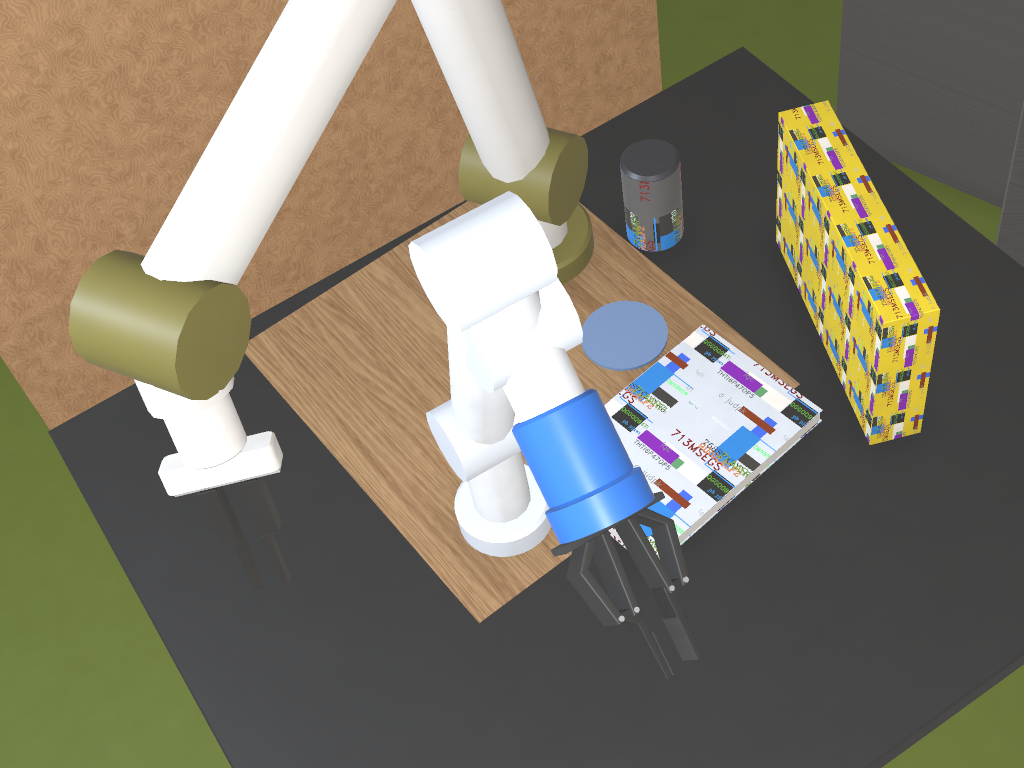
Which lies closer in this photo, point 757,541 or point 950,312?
point 757,541

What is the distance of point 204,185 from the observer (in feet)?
3.82

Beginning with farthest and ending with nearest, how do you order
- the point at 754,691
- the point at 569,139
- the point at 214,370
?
1. the point at 569,139
2. the point at 754,691
3. the point at 214,370

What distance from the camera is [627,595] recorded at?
3.619 ft

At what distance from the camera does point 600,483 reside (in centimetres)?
108.7

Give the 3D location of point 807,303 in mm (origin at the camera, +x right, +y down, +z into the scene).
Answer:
(323, -88, 1569)

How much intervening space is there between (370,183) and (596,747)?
0.91 m

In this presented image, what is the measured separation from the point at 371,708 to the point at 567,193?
0.59m

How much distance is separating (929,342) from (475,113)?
493 millimetres

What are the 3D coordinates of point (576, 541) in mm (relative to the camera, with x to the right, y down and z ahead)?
(49, 120, 1097)

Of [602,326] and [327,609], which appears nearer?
[327,609]

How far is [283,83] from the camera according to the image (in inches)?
45.63

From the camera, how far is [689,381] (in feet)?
4.97

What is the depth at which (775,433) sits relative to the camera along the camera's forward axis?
146.0cm

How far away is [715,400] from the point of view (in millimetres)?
1495

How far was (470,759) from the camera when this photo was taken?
4.307ft

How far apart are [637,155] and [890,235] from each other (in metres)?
0.33
